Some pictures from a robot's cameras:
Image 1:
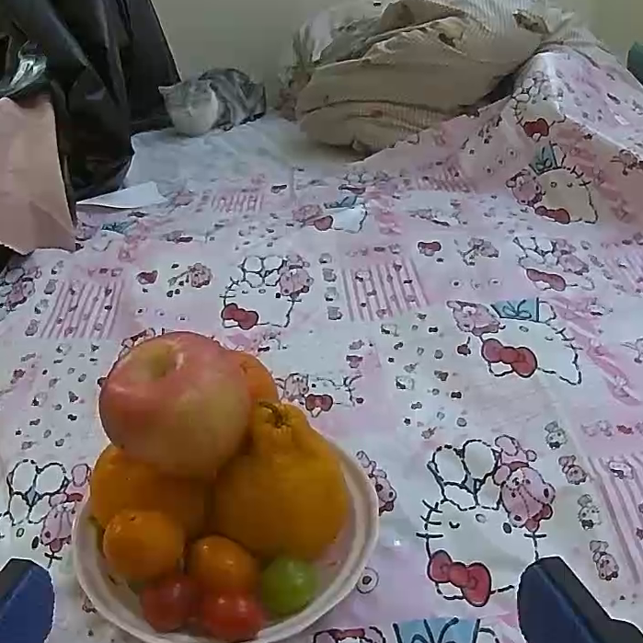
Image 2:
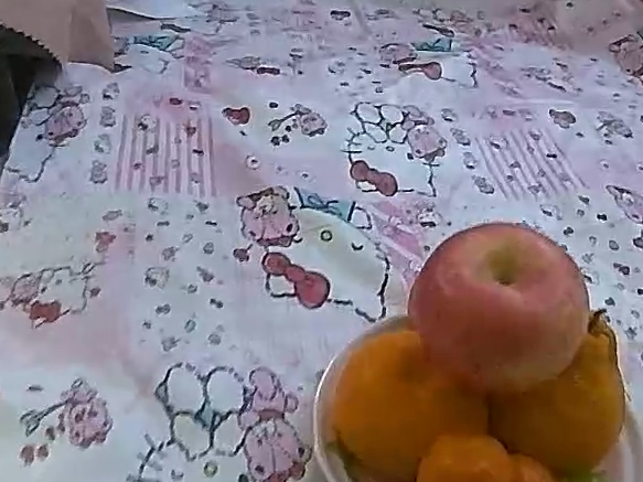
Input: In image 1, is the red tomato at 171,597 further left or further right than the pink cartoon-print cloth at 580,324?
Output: left
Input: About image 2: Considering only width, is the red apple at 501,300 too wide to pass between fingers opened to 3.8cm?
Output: yes
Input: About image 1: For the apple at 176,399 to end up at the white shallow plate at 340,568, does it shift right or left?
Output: right
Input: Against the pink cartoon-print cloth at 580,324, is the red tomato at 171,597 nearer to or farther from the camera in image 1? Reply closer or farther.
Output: closer
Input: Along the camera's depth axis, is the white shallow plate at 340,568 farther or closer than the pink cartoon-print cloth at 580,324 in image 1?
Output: closer
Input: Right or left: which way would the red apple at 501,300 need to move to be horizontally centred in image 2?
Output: left
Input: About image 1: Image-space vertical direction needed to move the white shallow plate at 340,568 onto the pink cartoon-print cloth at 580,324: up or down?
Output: up
